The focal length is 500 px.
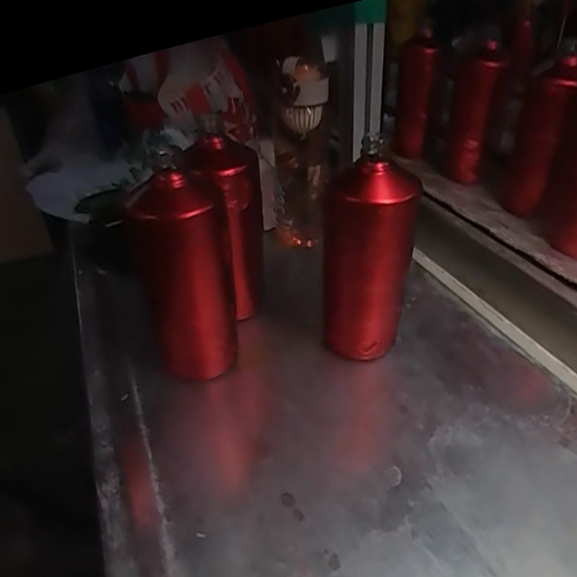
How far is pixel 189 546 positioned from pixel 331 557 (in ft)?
0.335

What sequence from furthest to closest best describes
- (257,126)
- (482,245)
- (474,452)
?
1. (257,126)
2. (482,245)
3. (474,452)

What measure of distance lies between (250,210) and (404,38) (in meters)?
0.644

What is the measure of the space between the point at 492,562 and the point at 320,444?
0.496ft

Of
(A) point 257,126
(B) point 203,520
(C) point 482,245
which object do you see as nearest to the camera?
(B) point 203,520

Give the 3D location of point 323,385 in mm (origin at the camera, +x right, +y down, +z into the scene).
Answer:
(34, 96, 490)

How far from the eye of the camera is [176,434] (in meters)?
0.450

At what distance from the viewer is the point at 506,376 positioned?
1.606 feet

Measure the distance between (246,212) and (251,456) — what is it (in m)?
0.261

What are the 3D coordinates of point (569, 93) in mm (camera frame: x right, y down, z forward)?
(367, -255, 648)

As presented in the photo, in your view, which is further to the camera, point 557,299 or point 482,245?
point 482,245

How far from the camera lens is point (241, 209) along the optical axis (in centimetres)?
53.4

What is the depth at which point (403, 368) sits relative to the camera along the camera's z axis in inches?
19.88

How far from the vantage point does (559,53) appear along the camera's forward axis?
64.7 cm

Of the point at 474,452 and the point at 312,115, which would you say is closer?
the point at 474,452

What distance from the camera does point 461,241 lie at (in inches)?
27.53

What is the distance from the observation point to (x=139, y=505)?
1.234 ft

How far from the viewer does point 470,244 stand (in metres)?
0.674

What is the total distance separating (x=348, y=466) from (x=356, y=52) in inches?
21.00

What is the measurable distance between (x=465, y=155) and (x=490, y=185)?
0.224ft

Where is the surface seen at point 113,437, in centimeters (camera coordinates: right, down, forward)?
(-15.2, 13.0, 43.0)

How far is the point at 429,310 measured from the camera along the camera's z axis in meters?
0.590

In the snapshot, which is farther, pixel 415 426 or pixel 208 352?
pixel 208 352
